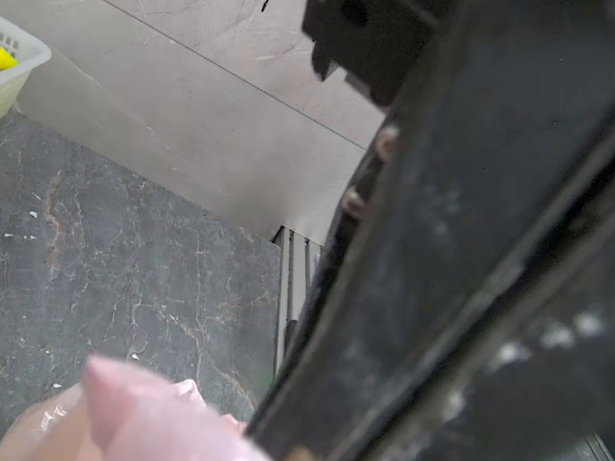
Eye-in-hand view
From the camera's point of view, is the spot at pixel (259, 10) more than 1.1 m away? No
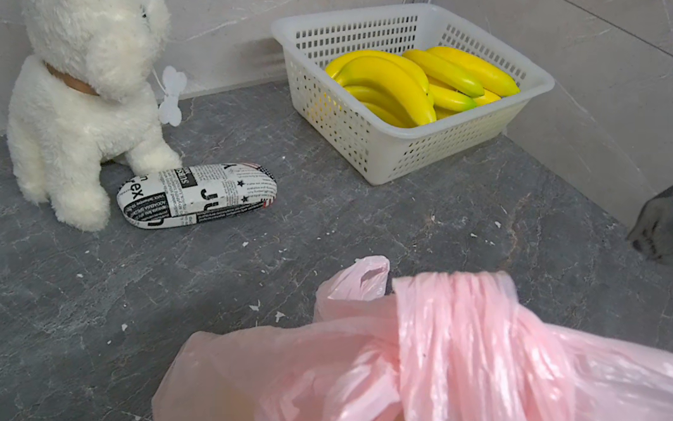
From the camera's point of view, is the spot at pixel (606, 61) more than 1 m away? No
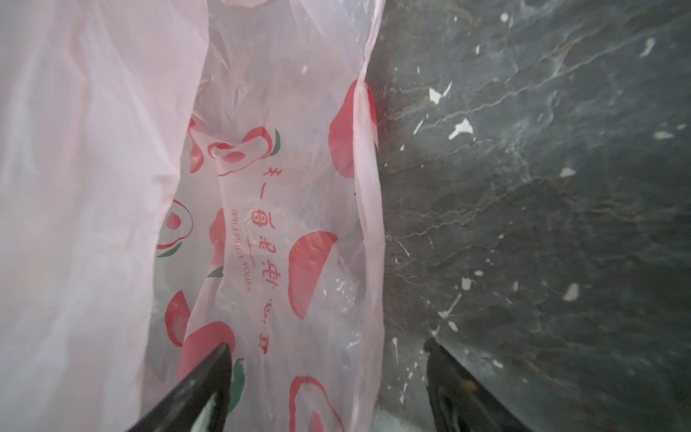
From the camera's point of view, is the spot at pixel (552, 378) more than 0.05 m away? Yes
